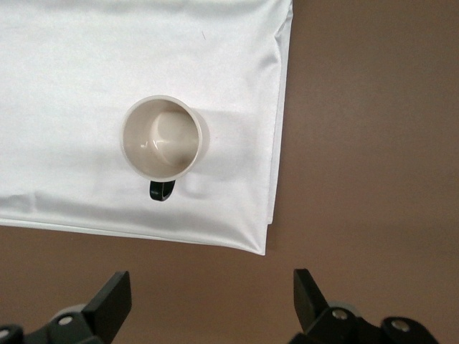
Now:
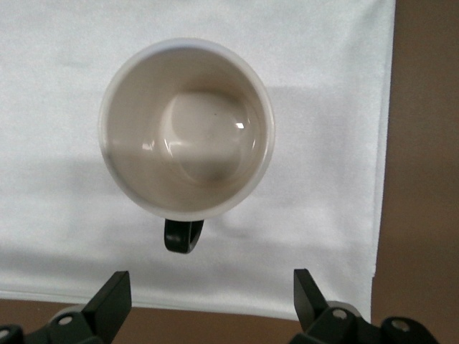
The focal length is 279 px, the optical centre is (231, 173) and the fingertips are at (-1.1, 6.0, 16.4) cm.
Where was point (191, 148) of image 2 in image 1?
[169, 145]
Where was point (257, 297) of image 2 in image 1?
[203, 232]
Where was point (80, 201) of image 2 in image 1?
[101, 172]
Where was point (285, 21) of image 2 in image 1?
[225, 73]
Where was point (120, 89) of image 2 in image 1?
[132, 113]
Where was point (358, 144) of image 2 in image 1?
[261, 147]
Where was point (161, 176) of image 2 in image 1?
[150, 160]
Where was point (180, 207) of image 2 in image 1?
[158, 175]
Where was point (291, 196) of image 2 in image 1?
[226, 175]
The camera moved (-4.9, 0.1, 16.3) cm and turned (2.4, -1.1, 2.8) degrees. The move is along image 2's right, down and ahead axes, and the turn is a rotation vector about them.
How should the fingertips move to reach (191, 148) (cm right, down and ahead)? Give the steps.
In image 1: (169, 145)
Lens distortion: small, but the shift is too small to rely on once the turn is undone
Depth by eye: about 22.9 cm
Right of the camera = (x - centre x) * depth / focal length = (191 - 231) * 22.9 / 279 = -3.3 cm
Down from the camera = (y - centre y) * depth / focal length = (148 - 173) * 22.9 / 279 = -2.1 cm
From the fingertips = (right, down, depth) - fingertips = (-3.3, -2.1, 22.9) - (-1.1, 6.0, 16.4) = (-2.2, -8.1, 6.5) cm
Between the fingers? no
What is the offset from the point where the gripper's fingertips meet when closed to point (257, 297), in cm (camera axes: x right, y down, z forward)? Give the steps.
In image 1: (203, 232)
Lens distortion: small
Corrected for the turn = (203, 232) rotated by (-2.4, 1.1, -2.8) degrees = (211, 245)
Shift in y = 245 - 297 = -52 px
Pixels from centre = 245 - 173 = 72 px
Depth = (focal length * move down - pixels from centre * move ahead) / shift = (279 * 0.1 - 72 * 16.3) / (-52) = (27.9 - 1173.6) / (-52) = -1145.7 / (-52) = 22.0 cm
Right of the camera: about 2.1 cm
Down from the camera: about 9.9 cm
From the fingertips = (right, down, depth) - fingertips = (2.1, 9.9, 22.0) - (-1.1, 6.0, 16.4) = (3.2, 3.9, 5.6) cm
Between the fingers? no
